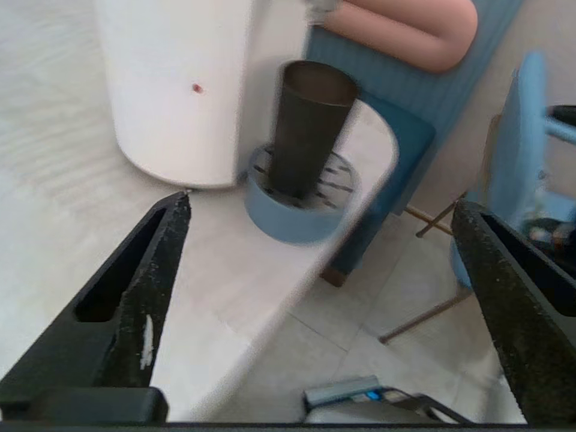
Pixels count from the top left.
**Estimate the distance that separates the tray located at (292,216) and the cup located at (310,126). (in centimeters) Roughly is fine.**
10 centimeters

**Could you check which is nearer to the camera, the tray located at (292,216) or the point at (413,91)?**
the tray located at (292,216)

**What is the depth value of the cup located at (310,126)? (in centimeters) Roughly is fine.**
36 centimeters

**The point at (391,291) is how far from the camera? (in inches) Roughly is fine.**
54 inches

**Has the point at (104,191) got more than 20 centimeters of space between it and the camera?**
yes

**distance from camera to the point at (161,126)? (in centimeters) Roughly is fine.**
40 centimeters

